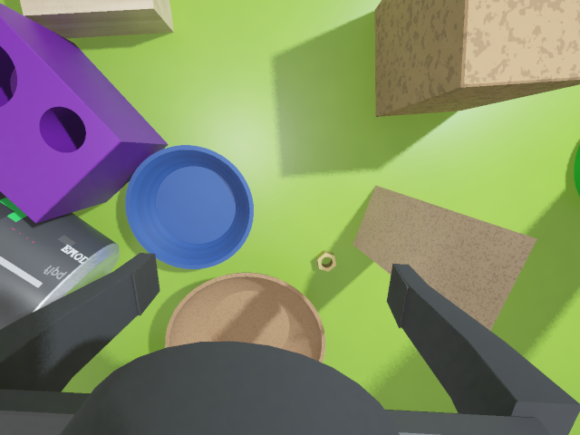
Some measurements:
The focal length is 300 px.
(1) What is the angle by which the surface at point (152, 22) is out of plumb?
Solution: 0°.
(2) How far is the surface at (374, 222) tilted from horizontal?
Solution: 77°.
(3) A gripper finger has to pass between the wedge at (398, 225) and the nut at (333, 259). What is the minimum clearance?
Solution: 0.6 in.
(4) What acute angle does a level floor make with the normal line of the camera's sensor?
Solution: 77°.
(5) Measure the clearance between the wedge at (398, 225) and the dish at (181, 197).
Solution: 3.1 in.
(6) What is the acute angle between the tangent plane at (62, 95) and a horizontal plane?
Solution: 0°.
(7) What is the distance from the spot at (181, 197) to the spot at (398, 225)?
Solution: 5.6 in.
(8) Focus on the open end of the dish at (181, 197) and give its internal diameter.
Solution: 3.0 in.
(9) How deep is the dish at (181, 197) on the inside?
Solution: 0.5 in.
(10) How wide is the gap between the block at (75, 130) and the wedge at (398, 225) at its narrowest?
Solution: 5.7 in.
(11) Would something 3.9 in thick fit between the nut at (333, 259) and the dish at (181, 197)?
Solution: No.
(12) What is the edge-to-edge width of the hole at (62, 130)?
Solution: 0.8 in.
